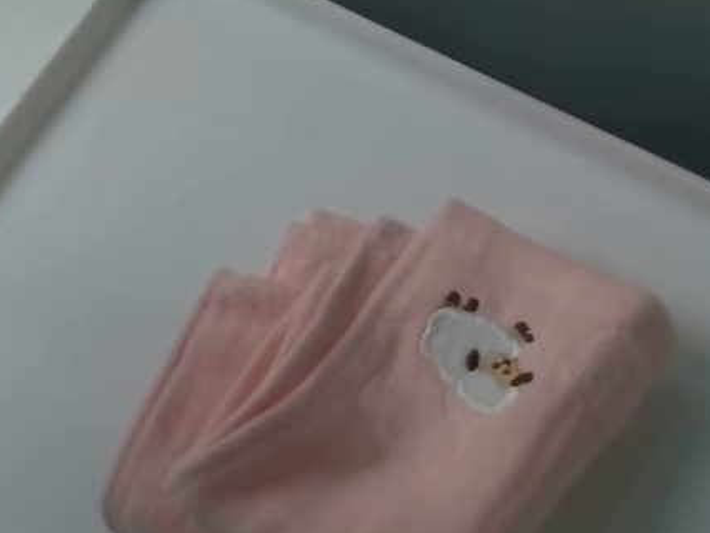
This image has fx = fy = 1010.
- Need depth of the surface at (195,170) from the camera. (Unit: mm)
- Somewhere near 423 mm.
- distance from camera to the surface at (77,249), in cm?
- I'd estimate 41.9 cm.
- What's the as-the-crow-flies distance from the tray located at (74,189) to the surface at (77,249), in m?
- Straight line: 0.028 m.
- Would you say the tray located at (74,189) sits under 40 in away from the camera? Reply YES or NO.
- YES
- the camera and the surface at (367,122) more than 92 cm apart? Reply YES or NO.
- NO
